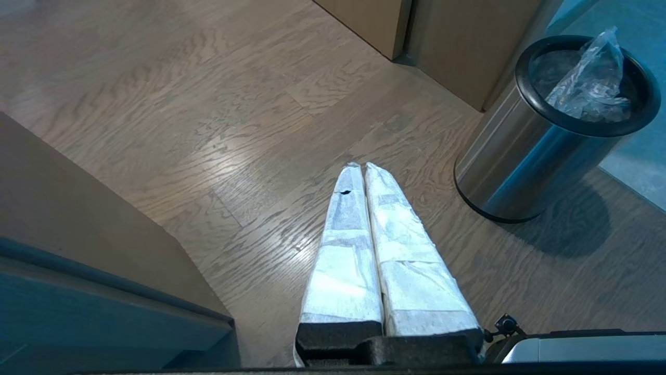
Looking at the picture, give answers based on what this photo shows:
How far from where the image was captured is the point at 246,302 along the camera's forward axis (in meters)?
0.714

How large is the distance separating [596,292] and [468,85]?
1.838ft

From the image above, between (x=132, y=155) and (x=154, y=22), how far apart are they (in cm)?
53.2

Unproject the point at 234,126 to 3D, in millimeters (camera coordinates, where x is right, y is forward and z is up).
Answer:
(-269, 918, 187)

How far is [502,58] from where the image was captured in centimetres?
75.5

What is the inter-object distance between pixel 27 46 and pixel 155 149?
0.652 meters

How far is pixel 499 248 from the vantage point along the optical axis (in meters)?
0.751

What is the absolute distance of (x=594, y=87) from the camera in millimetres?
547

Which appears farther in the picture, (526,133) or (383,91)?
(383,91)

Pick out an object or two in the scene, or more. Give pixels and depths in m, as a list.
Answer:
- trash bag (587,83): 0.543 m
- steel bin (536,161): 0.576 m

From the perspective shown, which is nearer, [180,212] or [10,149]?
[10,149]

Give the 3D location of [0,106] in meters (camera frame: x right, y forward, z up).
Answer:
(-0.957, 0.964, 0.256)

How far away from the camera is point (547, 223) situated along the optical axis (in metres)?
0.773

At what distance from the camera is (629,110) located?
51.7 centimetres

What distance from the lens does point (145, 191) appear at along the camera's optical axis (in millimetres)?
834

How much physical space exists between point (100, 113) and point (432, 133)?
3.040ft

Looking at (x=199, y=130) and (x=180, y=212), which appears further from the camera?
(x=199, y=130)

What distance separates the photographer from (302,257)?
0.753m
